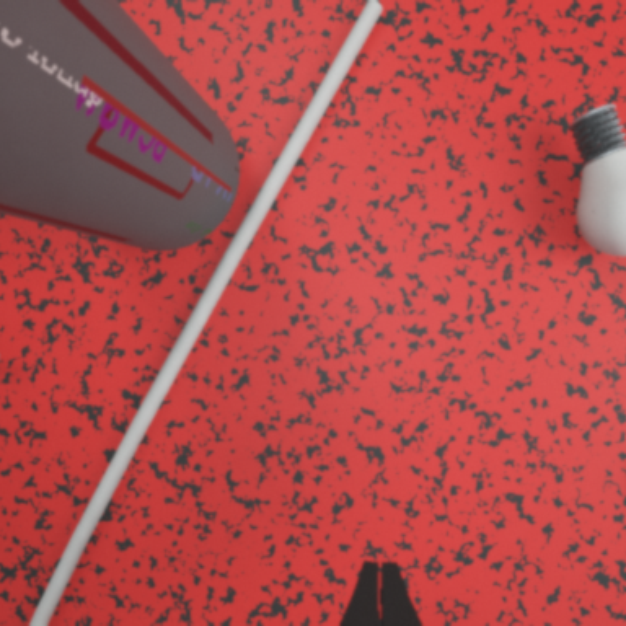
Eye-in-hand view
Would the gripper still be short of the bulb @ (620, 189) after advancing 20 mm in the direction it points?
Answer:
yes
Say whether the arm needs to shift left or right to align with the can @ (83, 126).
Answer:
left
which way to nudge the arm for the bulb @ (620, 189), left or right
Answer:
right
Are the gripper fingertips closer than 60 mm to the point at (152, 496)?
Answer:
no
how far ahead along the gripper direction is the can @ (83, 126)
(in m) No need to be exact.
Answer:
0.01
